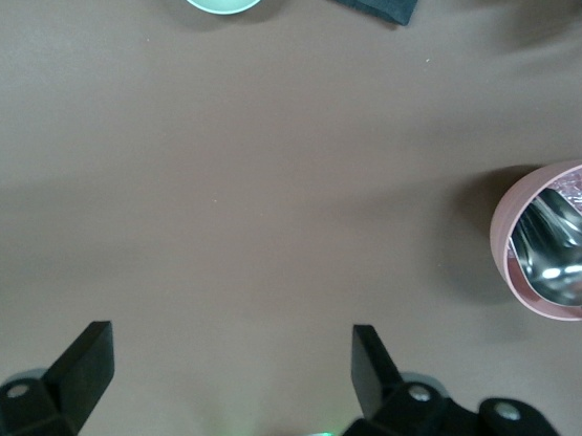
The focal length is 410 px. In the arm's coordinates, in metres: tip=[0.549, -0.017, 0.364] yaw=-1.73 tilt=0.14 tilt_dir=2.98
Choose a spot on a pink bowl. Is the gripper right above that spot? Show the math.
Pink bowl: at (519, 195)
Going straight down, the gripper lands at: (251, 161)
Gap right in the picture ≈ 0.314 m
Gap up in the picture ≈ -0.033 m
Picture right, in the arm's axes = (cos(yaw), sin(yaw)) = (cos(-1.73), sin(-1.73)) = (-0.159, -0.987)
Picture up, in the arm's axes = (-sin(yaw), cos(yaw)) = (0.987, -0.159)
Move = gap right × picture right + gap up × picture up = 0.314 × (-0.159, -0.987) + (-0.033) × (0.987, -0.159) = (-0.082, -0.305) m
Goal = tip + move = (0.549, -0.017) + (-0.082, -0.305) = (0.467, -0.322) m
Length of the move = √((-0.082)² + (-0.305)²) = 0.316 m
Lined up (within 0.02 m)? 0.316 ≥ 0.02, so no
